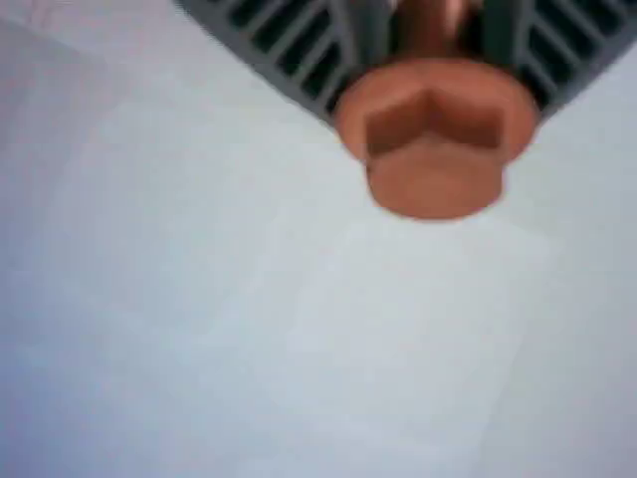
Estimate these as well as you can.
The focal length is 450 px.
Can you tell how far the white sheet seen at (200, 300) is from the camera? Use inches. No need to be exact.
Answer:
10
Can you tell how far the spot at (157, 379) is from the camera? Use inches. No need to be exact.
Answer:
11
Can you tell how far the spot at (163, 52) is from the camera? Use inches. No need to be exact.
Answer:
10
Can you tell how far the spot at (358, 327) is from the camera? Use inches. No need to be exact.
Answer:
10
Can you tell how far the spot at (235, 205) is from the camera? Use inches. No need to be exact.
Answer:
10
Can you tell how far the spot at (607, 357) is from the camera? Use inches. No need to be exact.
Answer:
10
